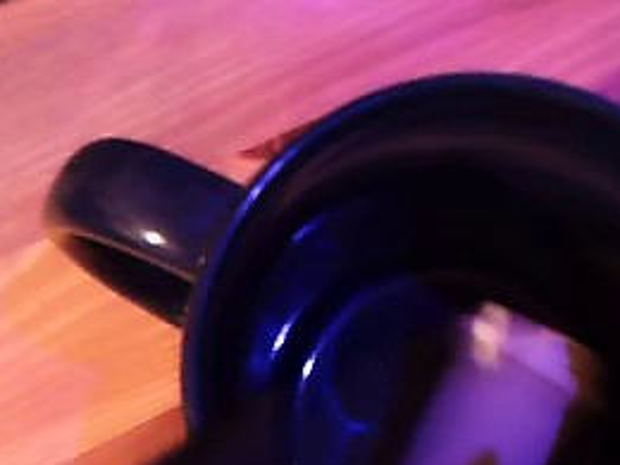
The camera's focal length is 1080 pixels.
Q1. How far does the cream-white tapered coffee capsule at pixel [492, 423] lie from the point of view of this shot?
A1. 22.6 cm.

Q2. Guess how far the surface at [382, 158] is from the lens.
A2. 17.1 cm.

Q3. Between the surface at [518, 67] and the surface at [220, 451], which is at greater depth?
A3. The surface at [518, 67].

